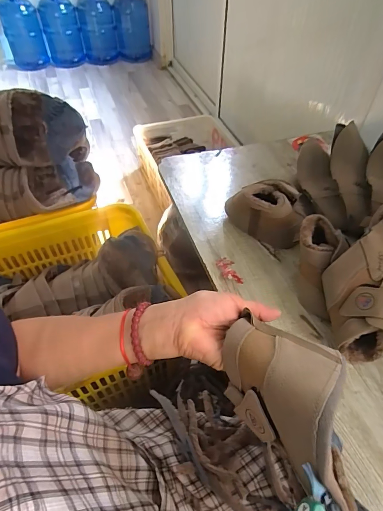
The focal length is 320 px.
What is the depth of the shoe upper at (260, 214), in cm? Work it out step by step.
Edges: (225, 212), (304, 213)
True size ≈ 15.8 cm
Apparent size = √((304 - 225)² + (213 - 212)²) = 79 px
Depth = focal length × true size / apparent size = 320 × 15.8 / 79 = 64.0 cm
